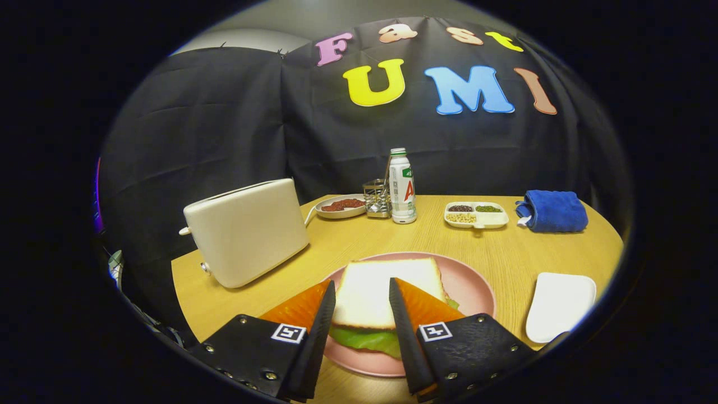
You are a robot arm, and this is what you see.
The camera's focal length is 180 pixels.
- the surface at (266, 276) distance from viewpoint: 11.2 inches.
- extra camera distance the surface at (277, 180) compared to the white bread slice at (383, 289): 6.3 inches.
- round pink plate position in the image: (476, 291)
